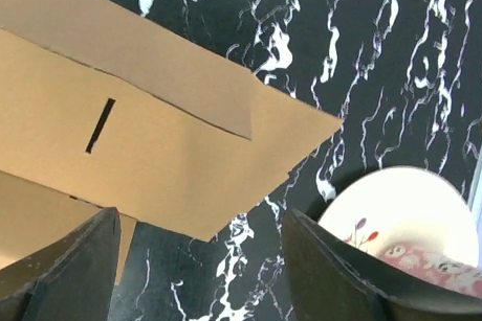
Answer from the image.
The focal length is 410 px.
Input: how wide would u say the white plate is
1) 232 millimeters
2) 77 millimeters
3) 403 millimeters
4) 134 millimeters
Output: 2
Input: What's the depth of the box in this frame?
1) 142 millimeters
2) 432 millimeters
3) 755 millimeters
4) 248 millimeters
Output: 4
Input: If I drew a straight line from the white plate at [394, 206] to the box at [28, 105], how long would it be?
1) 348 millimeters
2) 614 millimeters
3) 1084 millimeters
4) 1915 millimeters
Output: 1
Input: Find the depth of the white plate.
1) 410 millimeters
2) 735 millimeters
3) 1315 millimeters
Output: 1
